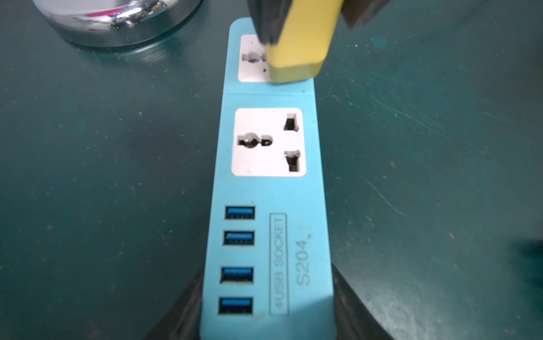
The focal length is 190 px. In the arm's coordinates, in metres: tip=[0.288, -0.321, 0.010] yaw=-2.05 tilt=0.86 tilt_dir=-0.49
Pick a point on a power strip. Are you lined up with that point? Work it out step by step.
Power strip: pixel (273, 188)
Spot straight below the gripper: (269, 273)
Error right in the image ≈ 0.002 m
Error up in the image ≈ 0.033 m
Image right, in the arm's axes = (cos(yaw), sin(yaw)) = (cos(-2.05), sin(-2.05)) = (-0.461, -0.887)
Image up, in the arm's axes = (-sin(yaw), cos(yaw)) = (0.887, -0.461)
Move = error right * image right + error up * image up = 0.002 * (-0.461, -0.887) + 0.033 * (0.887, -0.461) = (0.028, -0.017) m
Target = tip + move = (0.288, -0.321) + (0.028, -0.017) = (0.316, -0.338) m
Length of the move = sqrt(0.028^2 + (-0.017)^2) = 0.033 m
Lined up (within 0.02 m)? 0.033 >= 0.02, so no
